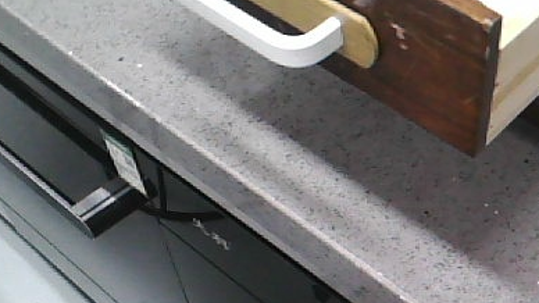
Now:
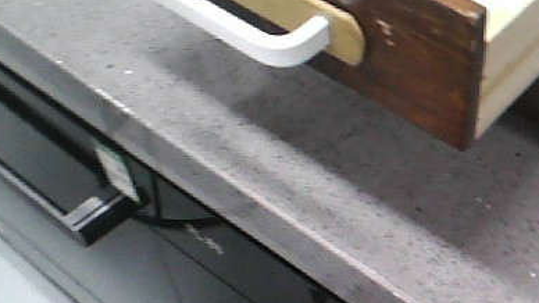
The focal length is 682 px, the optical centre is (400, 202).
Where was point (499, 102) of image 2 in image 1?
[510, 109]
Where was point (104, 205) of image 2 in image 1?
[112, 196]
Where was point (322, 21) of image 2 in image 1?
[336, 22]
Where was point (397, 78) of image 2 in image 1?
[409, 82]
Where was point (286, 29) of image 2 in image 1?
[300, 30]
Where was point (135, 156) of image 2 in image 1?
[143, 149]
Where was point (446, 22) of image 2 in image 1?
[460, 28]
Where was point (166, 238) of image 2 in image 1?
[172, 231]
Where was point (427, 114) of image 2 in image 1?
[437, 119]
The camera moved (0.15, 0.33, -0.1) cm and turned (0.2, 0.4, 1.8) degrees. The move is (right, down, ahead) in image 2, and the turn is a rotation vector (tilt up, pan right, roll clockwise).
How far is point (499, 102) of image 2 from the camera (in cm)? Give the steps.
Match in image 1: (510, 109)
Lens distortion: small
Corrected for the turn = (510, 109) rotated by (-0.2, -0.4, -1.8) degrees = (502, 108)
Shift in y = 108 − 102 = 6 px, too small to triangulate
Estimated depth ≈ 32.6 cm
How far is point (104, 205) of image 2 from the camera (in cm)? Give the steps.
Match in image 1: (112, 196)
Lens distortion: small
Corrected for the turn = (112, 196) rotated by (-0.2, -0.4, -1.8) degrees = (106, 208)
Shift in y = 208 − 205 = 3 px, too small to triangulate
Estimated depth ≈ 71.5 cm
